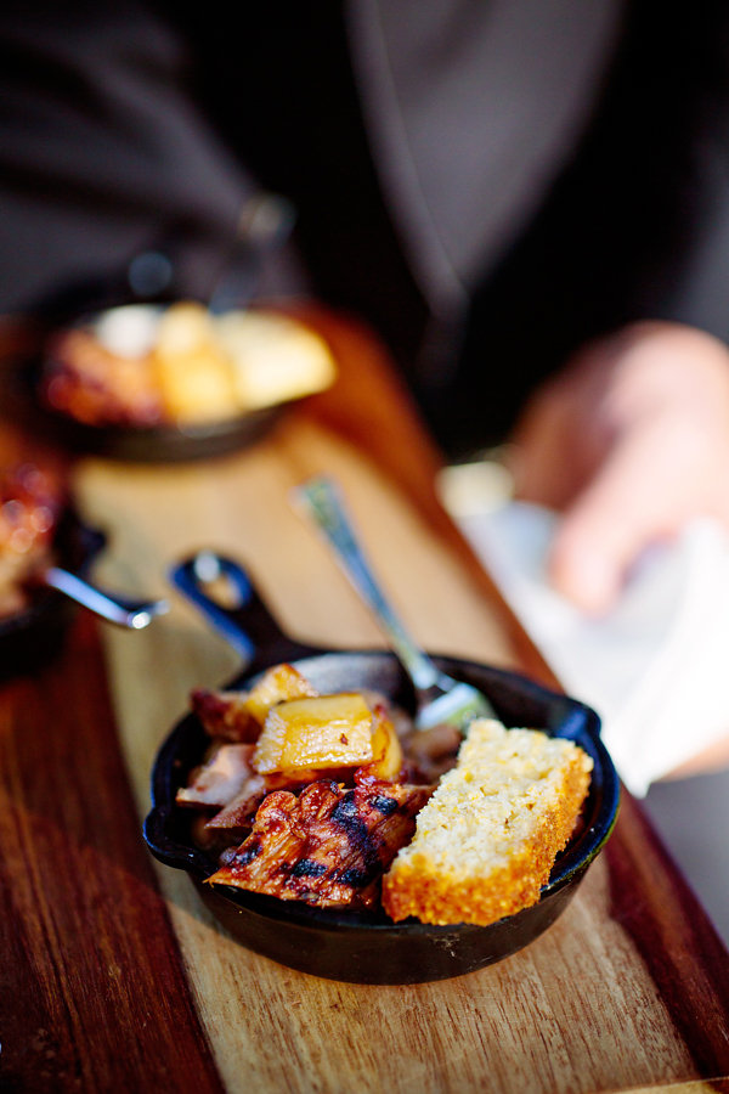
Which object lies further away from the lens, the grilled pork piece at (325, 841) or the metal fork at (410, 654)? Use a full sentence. As for the grilled pork piece at (325, 841) and the metal fork at (410, 654), the farther away is the metal fork.
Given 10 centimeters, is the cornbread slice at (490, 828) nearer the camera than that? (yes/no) no
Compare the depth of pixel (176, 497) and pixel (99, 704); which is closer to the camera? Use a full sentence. In the comparison between pixel (176, 497) and pixel (99, 704), the closer to the camera is pixel (99, 704).
